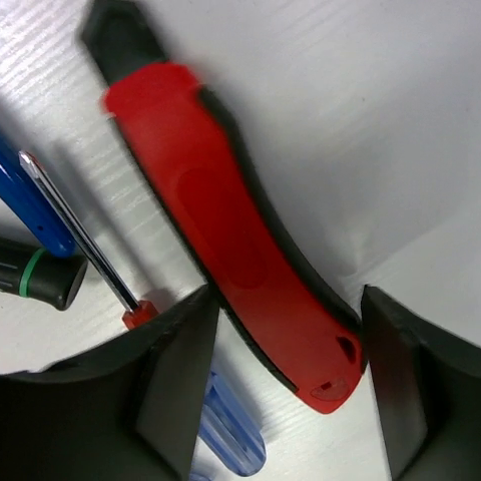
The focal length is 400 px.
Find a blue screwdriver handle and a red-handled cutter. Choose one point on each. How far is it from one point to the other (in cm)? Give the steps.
Blue screwdriver handle: pixel (226, 436), depth ~ 16.7 cm
Red-handled cutter: pixel (221, 220), depth ~ 11.6 cm
Offset in the image plane ~ 9.0 cm
Depth offset = 16.7 - 11.6 = 5.1 cm
Total distance = sqrt(offset in the image plane**2 + depth offset**2) = sqrt(9.0**2 + 5.1**2) = 10.3 cm
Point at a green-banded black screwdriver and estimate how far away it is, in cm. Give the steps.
Position in the image: (21, 273)
Edges: (18, 294), (29, 246)
Apparent size = sqrt((29 - 18)**2 + (294 - 246)**2) = 49 px
Real size ~ 1.5 cm
Depth = focal length * real size / apparent size = 400 * 1.5 / 49 = 12.2 cm
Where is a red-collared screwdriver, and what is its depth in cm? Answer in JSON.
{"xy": [81, 241], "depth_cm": 12.2}
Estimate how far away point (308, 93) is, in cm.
12.1
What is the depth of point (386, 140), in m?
0.132
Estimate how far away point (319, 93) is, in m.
0.121
